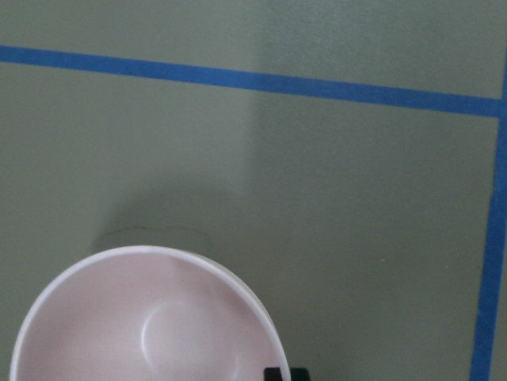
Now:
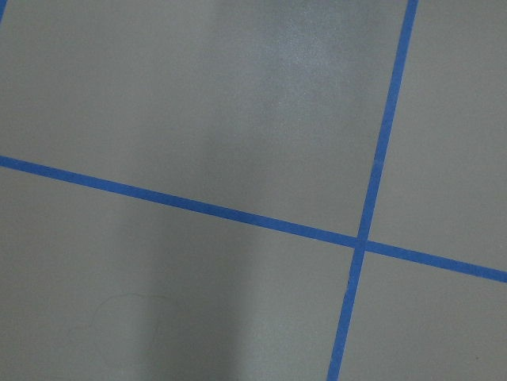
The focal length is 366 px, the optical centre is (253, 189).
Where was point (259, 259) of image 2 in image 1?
[337, 157]
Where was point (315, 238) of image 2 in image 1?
[432, 111]
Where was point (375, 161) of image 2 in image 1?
out of view
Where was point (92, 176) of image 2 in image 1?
[60, 52]
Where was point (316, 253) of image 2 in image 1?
[436, 137]
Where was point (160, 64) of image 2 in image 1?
out of view
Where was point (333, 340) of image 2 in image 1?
[479, 283]
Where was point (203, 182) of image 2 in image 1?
[233, 41]
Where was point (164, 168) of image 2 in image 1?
[169, 26]
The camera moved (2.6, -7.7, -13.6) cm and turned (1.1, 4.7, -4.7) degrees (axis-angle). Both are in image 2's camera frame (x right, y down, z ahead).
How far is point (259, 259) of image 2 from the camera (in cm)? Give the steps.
Same point in image 1: (337, 157)
Lens distortion: small
Corrected for the turn = (337, 157) rotated by (-1.1, -4.7, 4.7) degrees = (308, 170)
Disparity in y = 170 − 259 = -89 px
Pixels from centre = 170 − 189 = -19 px
Depth = (focal length × move down − pixels from centre × move ahead) / disparity = (366 × (-7.7) − (-19) × (-13.6)) / (-89) = (-2818.2 − 258.4) / (-89) = -3076.6 / (-89) = 34.6 cm
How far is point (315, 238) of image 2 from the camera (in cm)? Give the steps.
Same point in image 1: (432, 111)
Lens distortion: small
Corrected for the turn = (432, 111) rotated by (-1.1, -4.7, 4.7) degrees = (401, 134)
Disparity in y = 134 − 238 = -104 px
Pixels from centre = 134 − 189 = -55 px
Depth = (focal length × move down − pixels from centre × move ahead) / disparity = (366 × (-7.7) − (-55) × (-13.6)) / (-104) = (-2818.2 − 748) / (-104) = -3566.2 / (-104) = 34.3 cm
